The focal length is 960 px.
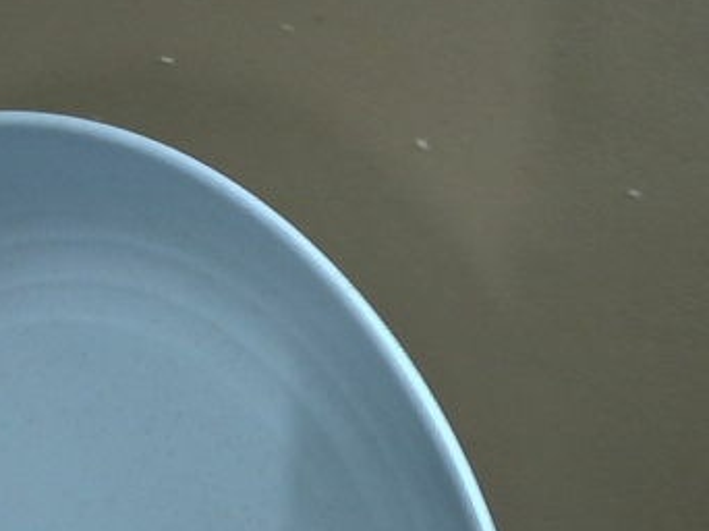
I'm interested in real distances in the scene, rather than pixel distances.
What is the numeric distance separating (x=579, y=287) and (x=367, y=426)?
0.168 ft

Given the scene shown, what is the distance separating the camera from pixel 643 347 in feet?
0.610

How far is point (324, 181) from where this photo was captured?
0.691 ft

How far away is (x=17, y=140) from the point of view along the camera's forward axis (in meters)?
0.192

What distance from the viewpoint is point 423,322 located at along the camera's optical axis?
0.200 metres

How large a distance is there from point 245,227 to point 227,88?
4.8 centimetres

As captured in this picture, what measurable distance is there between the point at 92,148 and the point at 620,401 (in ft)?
0.373

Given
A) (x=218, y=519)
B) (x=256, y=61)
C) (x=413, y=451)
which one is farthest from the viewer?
(x=256, y=61)

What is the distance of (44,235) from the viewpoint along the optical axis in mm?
203

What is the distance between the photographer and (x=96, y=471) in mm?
208

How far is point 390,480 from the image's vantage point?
0.580 feet

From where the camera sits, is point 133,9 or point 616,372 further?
point 133,9

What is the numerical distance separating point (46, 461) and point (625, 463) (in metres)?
0.122

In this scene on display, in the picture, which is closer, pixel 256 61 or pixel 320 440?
pixel 320 440

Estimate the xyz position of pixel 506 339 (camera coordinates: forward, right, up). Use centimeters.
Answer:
(19.4, 3.1, -1.5)

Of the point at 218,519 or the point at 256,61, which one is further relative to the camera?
the point at 256,61

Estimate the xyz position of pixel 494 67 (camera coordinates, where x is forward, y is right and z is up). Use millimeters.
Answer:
(200, 30, 42)

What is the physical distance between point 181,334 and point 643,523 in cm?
9.9

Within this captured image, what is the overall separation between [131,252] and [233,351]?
0.029 m

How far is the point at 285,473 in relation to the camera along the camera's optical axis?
190mm

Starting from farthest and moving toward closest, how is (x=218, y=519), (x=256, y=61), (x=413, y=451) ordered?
1. (x=256, y=61)
2. (x=218, y=519)
3. (x=413, y=451)

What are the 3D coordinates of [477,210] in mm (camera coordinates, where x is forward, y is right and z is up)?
(199, 26, 12)

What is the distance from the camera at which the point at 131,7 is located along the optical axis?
0.230m
